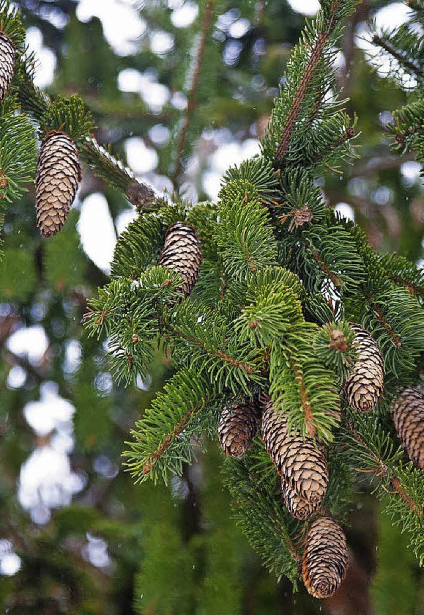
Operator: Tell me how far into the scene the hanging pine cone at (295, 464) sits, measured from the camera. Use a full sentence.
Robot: In this image, the depth of the hanging pine cone at (295, 464) is roughly 855 mm.
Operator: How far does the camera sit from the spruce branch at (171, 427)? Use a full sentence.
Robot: The range from the camera to the spruce branch at (171, 427) is 893 mm.
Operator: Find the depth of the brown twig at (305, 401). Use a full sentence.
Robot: The distance between the camera and the brown twig at (305, 401) comes out to 803 mm.
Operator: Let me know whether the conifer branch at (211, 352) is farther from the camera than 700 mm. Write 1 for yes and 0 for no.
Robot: 1
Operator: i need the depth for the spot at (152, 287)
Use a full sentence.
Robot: The photo places the spot at (152, 287) at a depth of 879 mm.
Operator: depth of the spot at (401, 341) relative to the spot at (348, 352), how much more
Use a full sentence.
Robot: The depth gap between the spot at (348, 352) and the farther spot at (401, 341) is 162 mm.
